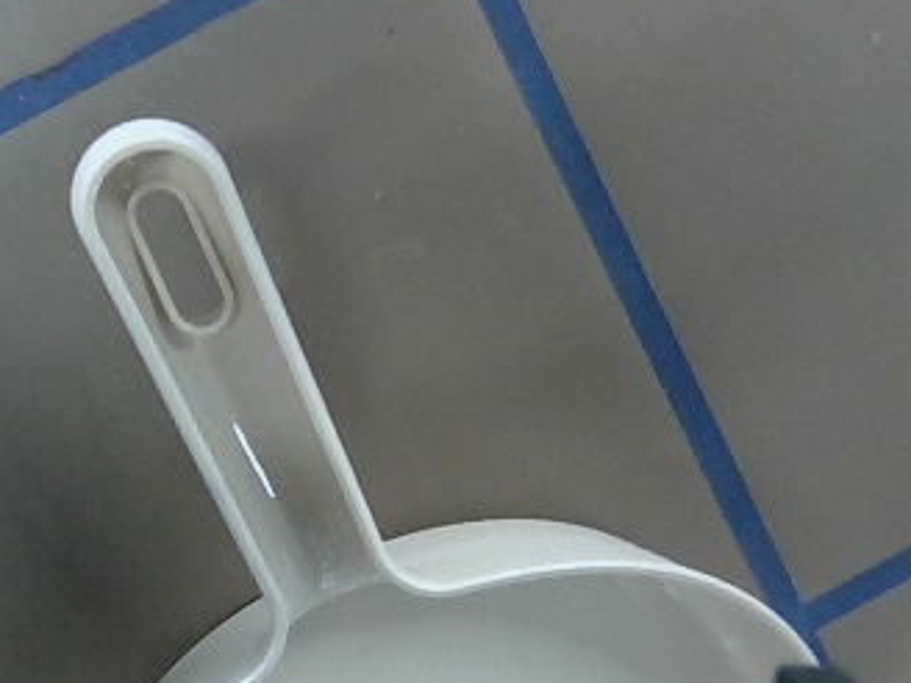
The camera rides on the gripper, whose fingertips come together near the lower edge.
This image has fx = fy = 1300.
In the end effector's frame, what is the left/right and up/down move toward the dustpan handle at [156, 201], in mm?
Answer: Left by 50 millimetres; up by 42 millimetres.
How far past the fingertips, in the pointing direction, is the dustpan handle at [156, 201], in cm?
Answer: 19.8 centimetres.
